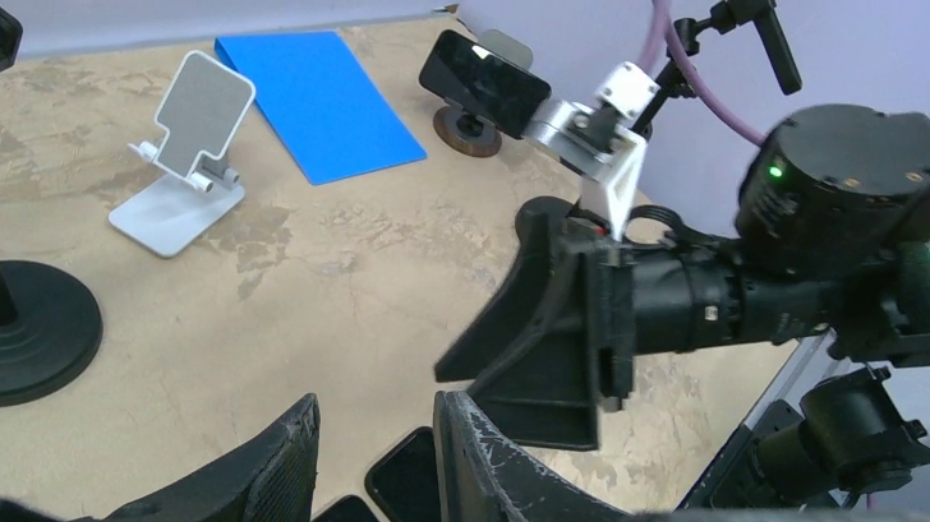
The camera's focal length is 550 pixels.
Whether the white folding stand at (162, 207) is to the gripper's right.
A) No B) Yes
A)

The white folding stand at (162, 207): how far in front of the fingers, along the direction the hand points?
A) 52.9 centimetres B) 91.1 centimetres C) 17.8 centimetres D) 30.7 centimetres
D)

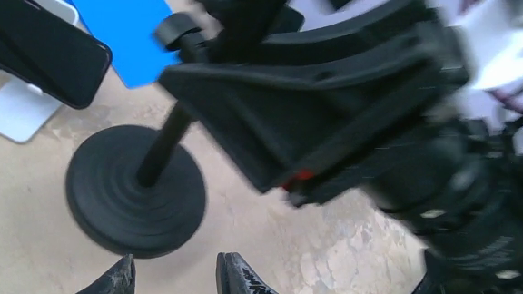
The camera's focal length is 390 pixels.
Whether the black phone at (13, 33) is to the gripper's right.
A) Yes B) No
B)

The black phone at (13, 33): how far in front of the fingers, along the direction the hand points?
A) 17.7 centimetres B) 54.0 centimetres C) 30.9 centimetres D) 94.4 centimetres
C)

